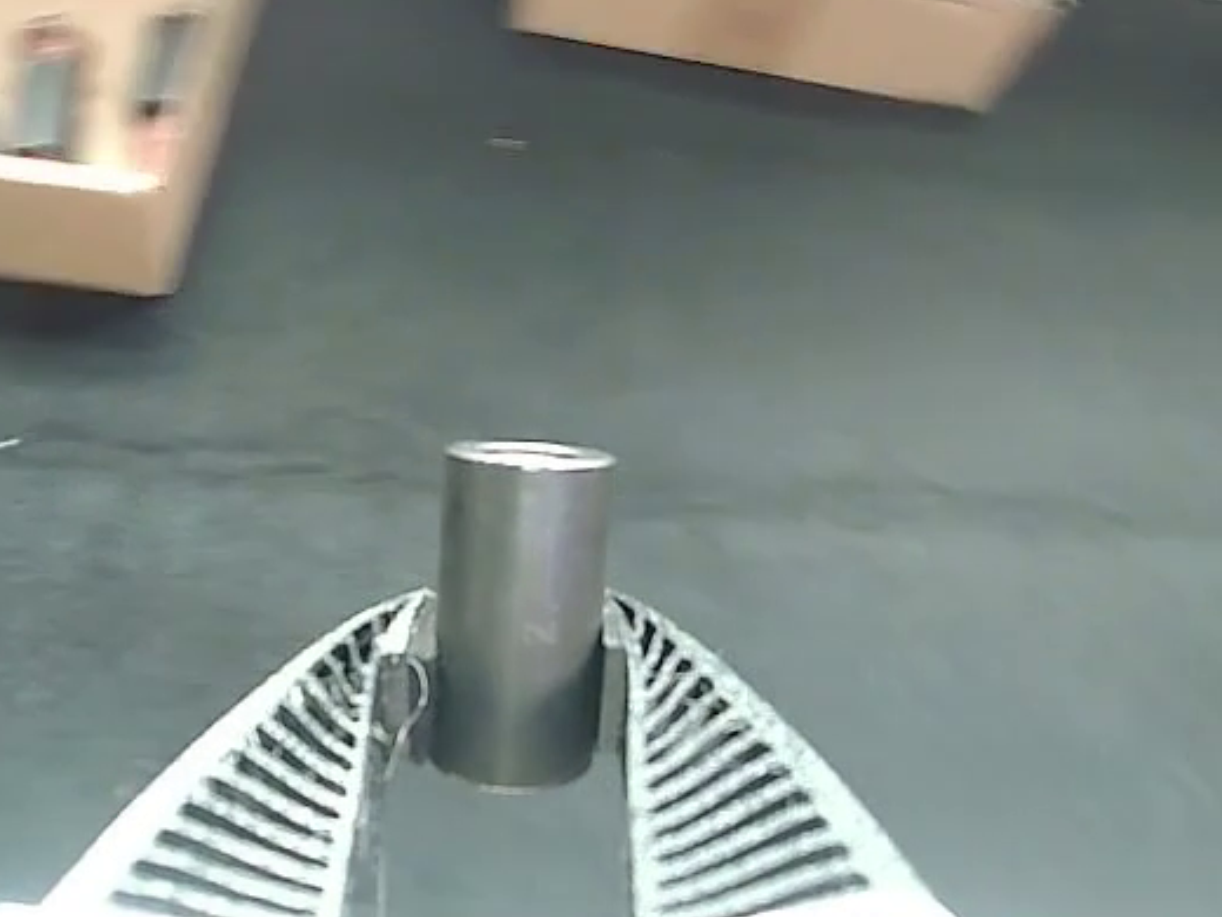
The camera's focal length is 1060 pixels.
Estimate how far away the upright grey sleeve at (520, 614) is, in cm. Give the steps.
True size ≈ 1.8 cm
Opposite edges: (438, 605), (600, 623)
Size in pixels = √((600 - 438)² + (623 - 605)²) = 163 px
Distance = focal length · true size / size in pixels = 1060 · 1.8 / 163 = 11.7 cm
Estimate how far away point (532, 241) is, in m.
0.342
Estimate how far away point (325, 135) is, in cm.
34.6
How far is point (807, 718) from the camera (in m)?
0.275
